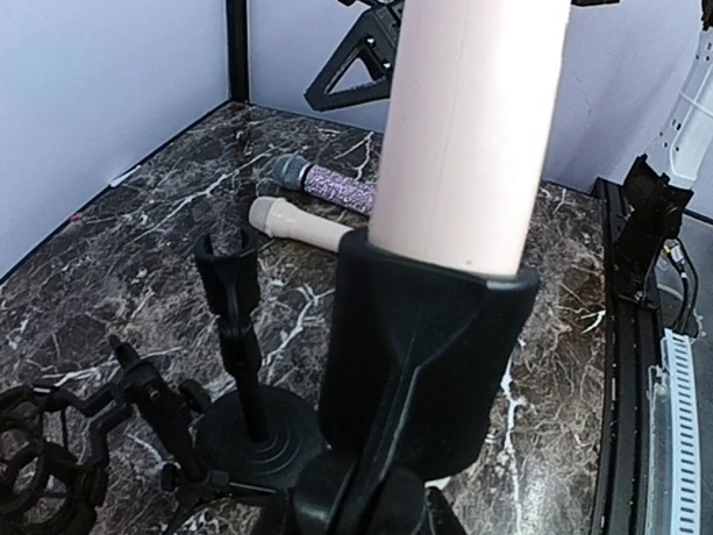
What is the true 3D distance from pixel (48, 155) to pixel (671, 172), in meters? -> It comes to 0.794 m.
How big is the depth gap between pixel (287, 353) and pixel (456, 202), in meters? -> Something like 0.366 m.
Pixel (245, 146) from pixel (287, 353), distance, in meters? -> Looks like 0.413 m.
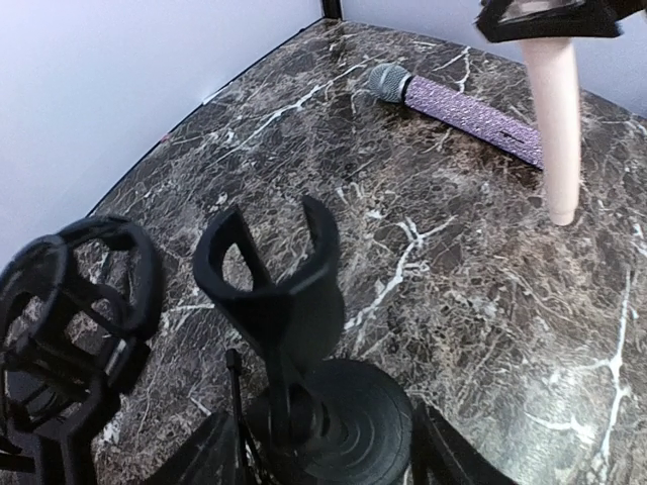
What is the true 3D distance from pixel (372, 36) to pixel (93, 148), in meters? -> It comes to 0.478 m.
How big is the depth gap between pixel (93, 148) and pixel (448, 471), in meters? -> Something like 0.326 m.
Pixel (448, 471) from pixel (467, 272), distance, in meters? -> Looks like 0.239 m.
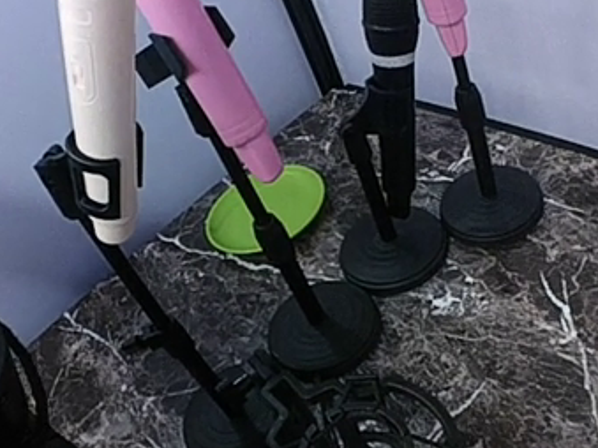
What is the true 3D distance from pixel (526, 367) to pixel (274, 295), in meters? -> It comes to 0.272 m.
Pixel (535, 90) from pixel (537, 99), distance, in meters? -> Looks like 0.012 m.
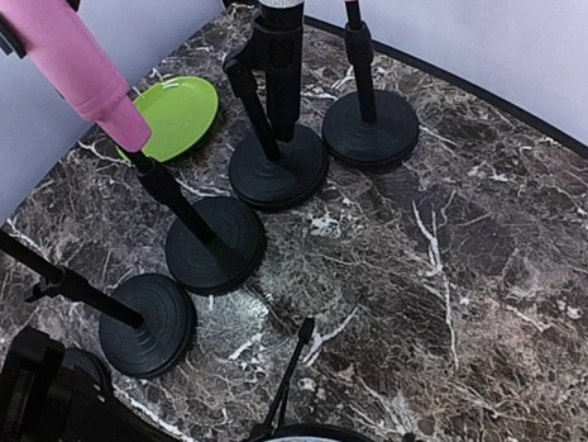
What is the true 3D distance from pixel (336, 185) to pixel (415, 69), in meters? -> It comes to 0.198 m.
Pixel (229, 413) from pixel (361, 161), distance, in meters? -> Looks like 0.283 m.
